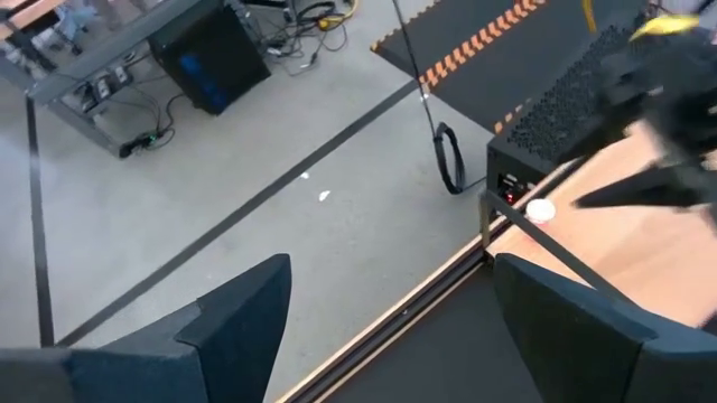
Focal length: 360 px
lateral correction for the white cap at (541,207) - right
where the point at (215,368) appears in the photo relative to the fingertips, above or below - below
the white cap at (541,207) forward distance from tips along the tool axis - 0.280 m
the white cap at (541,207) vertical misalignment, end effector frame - down by 0.084 m
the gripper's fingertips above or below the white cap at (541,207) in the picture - below
